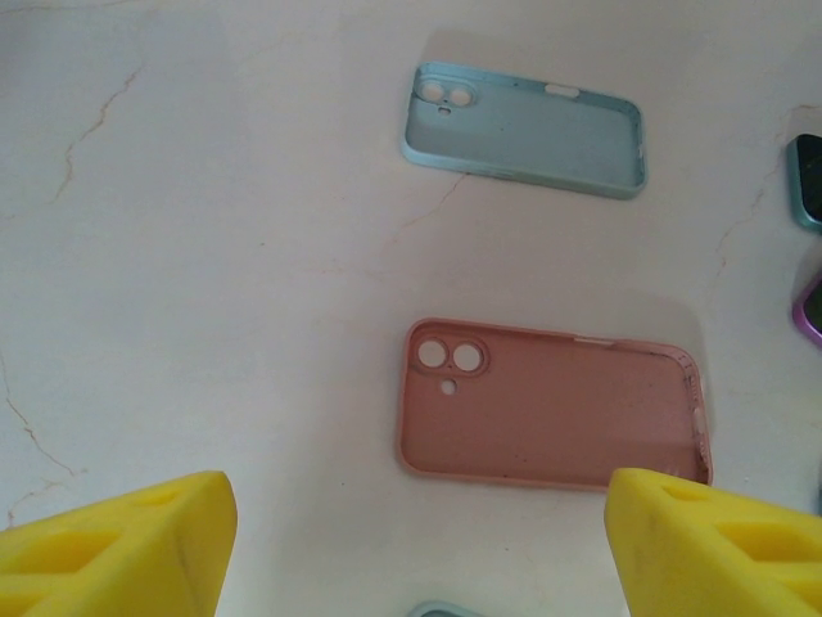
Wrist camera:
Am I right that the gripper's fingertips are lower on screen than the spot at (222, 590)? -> no
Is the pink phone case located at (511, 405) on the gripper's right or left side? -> right
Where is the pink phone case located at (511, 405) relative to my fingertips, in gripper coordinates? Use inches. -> right 1.8 / down 3.0 / forward 5.1
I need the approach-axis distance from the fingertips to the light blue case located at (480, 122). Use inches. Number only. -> 10.3
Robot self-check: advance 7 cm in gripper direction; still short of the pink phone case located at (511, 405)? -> yes
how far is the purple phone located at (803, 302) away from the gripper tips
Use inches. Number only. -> 11.3
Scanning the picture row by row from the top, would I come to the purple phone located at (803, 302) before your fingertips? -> yes
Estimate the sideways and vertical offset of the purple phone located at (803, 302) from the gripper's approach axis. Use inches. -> right 8.5 / down 1.8
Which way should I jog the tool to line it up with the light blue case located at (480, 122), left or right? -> right
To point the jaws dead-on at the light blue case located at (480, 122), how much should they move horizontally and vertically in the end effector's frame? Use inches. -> right 1.5 / up 1.6
